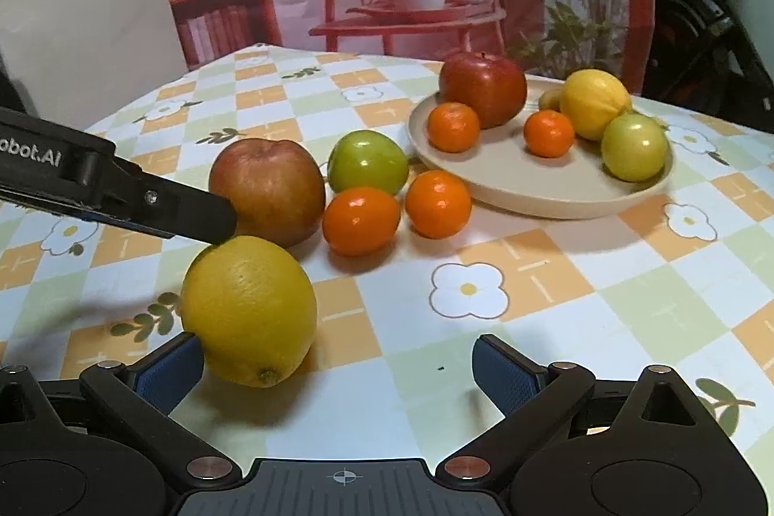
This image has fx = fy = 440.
Query: If sunlight bounced off a mirror at the orange near (x=439, y=204) and landed on the dark red apple near (x=272, y=183), which way in the frame would the reflected light travel, right or left?
Result: Left.
Query: Which edge of the image, left or right, should be trimmed inward to remove the orange near (x=439, y=204) while keeping the dark red apple near (x=272, y=183)?
Result: Right.
